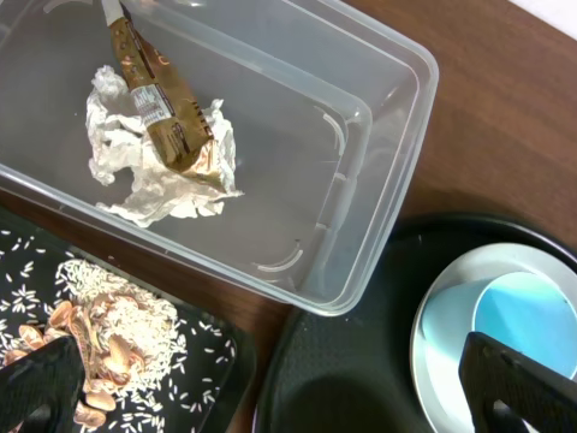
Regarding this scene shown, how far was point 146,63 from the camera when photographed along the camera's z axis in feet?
0.91

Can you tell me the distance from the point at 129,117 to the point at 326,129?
164mm

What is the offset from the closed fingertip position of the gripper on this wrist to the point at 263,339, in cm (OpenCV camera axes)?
(-1.5, 6.3, 21.1)

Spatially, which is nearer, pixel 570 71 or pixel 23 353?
pixel 23 353

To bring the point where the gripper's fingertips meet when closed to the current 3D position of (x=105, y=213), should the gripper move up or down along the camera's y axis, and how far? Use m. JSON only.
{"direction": "up", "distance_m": 0.036}

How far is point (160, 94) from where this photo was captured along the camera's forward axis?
0.892 feet

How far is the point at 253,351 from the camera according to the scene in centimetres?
29.9

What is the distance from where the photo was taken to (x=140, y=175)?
264 millimetres

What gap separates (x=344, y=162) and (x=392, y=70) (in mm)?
88

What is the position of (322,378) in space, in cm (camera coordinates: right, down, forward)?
(2.7, 12.7, 30.8)

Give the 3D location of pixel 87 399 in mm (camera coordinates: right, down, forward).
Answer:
(-140, 127, 264)

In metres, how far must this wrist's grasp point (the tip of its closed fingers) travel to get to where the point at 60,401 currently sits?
0.05

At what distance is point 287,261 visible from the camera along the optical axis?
12.43 inches

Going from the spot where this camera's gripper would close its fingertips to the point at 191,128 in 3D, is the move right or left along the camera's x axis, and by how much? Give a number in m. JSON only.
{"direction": "left", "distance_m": 0.064}

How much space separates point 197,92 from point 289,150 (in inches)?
3.62

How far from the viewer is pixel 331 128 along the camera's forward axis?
0.35 metres

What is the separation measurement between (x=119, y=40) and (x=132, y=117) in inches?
2.40

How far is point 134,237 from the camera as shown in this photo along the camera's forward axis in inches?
11.56

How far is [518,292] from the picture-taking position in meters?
0.28

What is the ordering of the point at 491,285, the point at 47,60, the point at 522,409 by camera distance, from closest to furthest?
1. the point at 522,409
2. the point at 491,285
3. the point at 47,60

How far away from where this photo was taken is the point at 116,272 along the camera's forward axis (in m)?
0.29

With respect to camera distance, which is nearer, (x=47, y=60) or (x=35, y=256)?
(x=35, y=256)

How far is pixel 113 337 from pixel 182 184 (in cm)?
11.9

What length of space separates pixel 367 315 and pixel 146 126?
225 millimetres

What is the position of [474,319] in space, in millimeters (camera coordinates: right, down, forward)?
(118, 66, 252)

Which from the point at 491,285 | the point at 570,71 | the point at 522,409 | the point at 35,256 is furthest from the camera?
the point at 570,71

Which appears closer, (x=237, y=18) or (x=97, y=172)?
(x=97, y=172)
